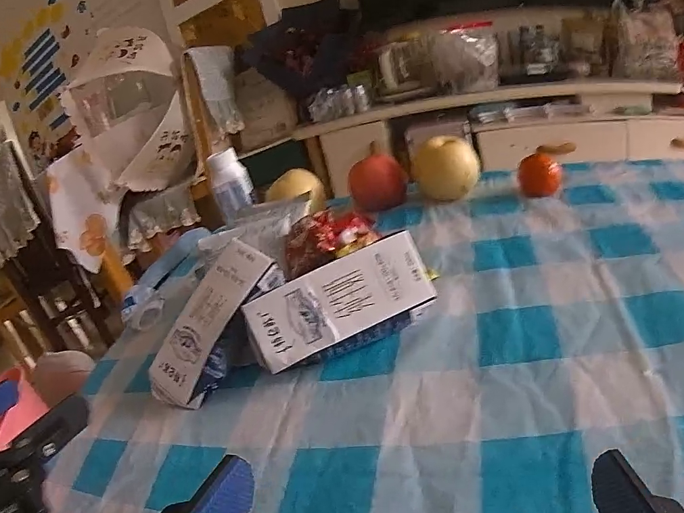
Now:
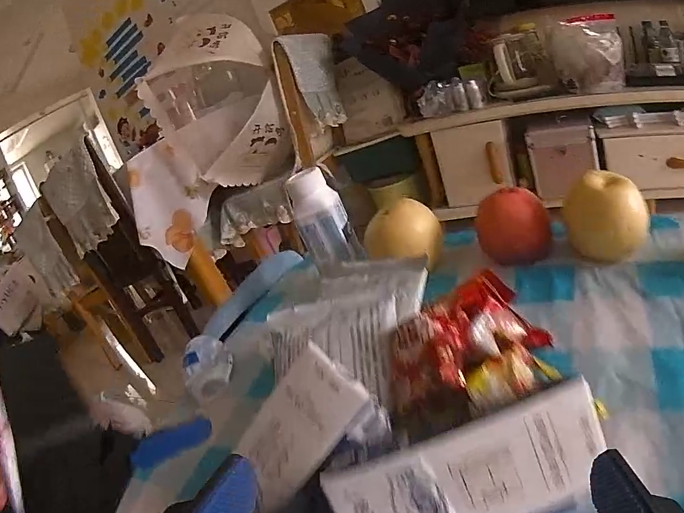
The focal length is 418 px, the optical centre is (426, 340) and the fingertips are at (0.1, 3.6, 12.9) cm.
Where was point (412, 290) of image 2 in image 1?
[300, 211]
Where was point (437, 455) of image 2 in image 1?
[316, 281]
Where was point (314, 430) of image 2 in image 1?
[237, 285]
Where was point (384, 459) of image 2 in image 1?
[282, 286]
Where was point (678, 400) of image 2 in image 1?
[490, 265]
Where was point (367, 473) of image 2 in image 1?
[272, 294]
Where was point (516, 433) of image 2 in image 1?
[364, 264]
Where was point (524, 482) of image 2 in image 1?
[373, 295]
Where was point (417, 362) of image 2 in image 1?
[303, 243]
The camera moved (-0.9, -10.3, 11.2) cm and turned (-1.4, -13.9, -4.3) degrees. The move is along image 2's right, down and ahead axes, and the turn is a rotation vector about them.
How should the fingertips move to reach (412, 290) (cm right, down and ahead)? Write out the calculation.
Match in image 1: (300, 211)
Lens distortion: too large to triangulate
Estimated depth ~ 27.8 cm
Right of the camera = (x - centre x) * depth / focal length = (412 - 426) * 27.8 / 418 = -0.9 cm
Down from the camera = (y - centre y) * depth / focal length = (290 - 340) * 27.8 / 418 = -3.3 cm
From the fingertips = (right, down, depth) - fingertips = (-0.9, -3.3, 27.8) - (0.1, 3.6, 12.9) = (-1.0, -6.9, 14.9) cm
Would the fingertips close on that exact spot? no
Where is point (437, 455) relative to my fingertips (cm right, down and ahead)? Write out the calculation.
Match in image 1: (316, 281)
Lens distortion: small
Without the rotation = (316, 281) rotated by (1.4, 13.9, 4.3) degrees = (424, 268)
Parallax in y = 268 - 455 = -187 px
Pixels from centre = 268 - 340 = -72 px
Depth = (focal length * move down - pixels from centre * move ahead) / parallax = (418 * (-10.3) - (-72) * 11.2) / (-187) = (-4305.4 - (-806.4)) / (-187) = -3499 / (-187) = 18.7 cm
Right of the camera ~ 0.5 cm
Down from the camera ~ 5.3 cm
From the fingertips = (right, down, depth) - fingertips = (0.5, 5.3, 18.7) - (0.1, 3.6, 12.9) = (0.4, 1.7, 5.8) cm
Would the fingertips close on that exact spot? no
